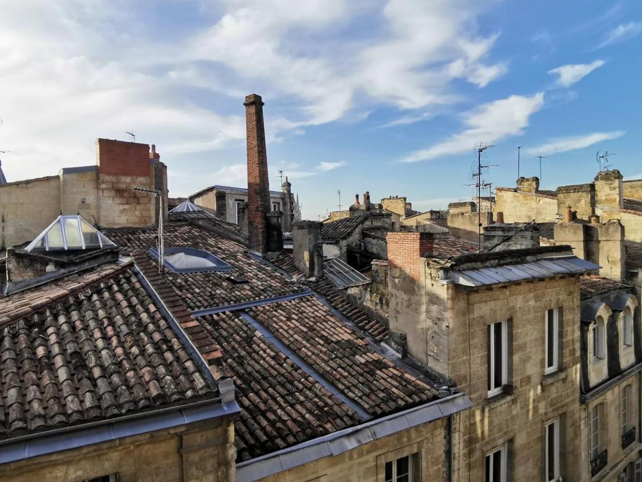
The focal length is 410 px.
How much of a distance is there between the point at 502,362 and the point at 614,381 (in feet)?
20.1

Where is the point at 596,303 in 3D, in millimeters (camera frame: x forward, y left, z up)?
(12911, -8044, -1798)

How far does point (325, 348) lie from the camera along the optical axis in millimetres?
9327

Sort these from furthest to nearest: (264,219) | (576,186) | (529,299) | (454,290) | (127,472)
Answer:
(576,186) > (264,219) > (529,299) > (454,290) > (127,472)

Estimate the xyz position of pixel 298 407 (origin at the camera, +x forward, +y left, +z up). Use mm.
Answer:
(7201, 414, -2843)

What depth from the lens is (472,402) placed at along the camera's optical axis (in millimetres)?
8933

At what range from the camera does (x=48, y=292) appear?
7.35 m

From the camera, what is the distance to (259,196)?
51.6 ft

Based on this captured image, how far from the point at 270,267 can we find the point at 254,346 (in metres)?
5.52

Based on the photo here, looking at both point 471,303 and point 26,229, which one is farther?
point 26,229

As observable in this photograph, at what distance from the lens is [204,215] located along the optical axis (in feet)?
78.1

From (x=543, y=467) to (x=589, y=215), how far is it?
14.1 m

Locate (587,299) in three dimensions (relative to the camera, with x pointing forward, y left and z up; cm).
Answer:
(1292, -778, -169)

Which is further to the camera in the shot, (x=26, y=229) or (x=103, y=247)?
(x=26, y=229)

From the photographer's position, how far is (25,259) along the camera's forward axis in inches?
387

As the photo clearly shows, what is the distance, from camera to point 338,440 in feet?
22.3

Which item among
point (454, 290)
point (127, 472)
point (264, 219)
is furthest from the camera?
point (264, 219)

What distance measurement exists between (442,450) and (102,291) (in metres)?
7.11

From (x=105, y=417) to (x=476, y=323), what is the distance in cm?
747

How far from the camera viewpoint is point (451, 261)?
888 cm

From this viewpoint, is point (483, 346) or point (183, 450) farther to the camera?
point (483, 346)

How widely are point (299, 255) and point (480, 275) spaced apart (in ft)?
20.4

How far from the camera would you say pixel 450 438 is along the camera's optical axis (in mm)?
8587
